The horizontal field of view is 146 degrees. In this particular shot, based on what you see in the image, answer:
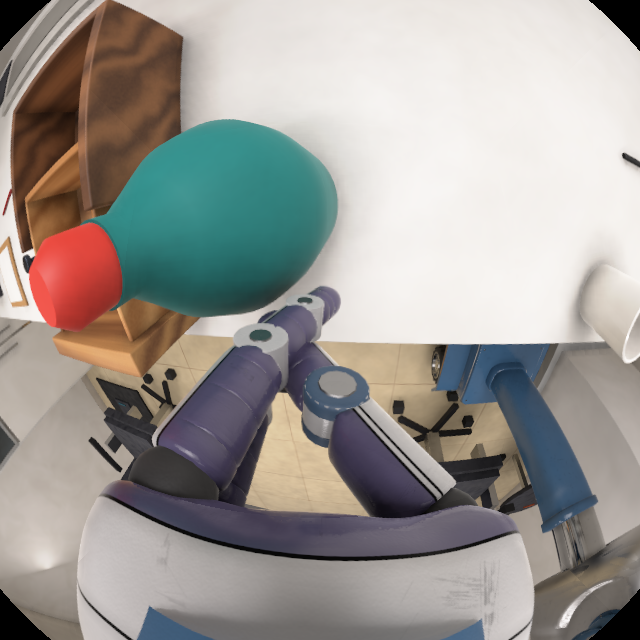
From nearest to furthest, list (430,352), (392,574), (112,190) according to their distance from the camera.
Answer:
(392,574) → (112,190) → (430,352)

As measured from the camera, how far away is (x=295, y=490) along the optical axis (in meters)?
2.065

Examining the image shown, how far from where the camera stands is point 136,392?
1660 mm

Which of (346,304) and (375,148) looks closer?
(375,148)

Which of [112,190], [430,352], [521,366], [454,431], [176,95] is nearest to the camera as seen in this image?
[112,190]

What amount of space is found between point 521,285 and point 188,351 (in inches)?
59.22

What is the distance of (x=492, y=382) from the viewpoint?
0.757 m

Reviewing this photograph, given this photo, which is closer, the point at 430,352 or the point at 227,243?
the point at 227,243

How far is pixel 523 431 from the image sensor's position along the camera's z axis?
51.9cm

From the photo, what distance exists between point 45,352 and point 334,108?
2325 mm

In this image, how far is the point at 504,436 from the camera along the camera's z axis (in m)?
1.345

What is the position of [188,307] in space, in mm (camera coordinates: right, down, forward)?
(-51, -5, 89)

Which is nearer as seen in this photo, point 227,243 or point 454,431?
point 227,243

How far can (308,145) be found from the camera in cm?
16.4

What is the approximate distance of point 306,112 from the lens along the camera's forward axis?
0.149 metres

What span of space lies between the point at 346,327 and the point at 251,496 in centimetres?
311.0

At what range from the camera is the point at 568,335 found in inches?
7.82

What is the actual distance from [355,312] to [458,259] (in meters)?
0.105

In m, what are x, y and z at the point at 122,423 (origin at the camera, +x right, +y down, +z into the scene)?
(-1.153, 0.604, 1.065)

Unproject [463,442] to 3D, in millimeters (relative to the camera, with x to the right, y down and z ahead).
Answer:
(993, 847, 1404)

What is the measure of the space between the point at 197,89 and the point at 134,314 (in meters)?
0.209

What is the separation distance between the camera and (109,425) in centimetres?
107.0

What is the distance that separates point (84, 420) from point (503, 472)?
4.282 metres
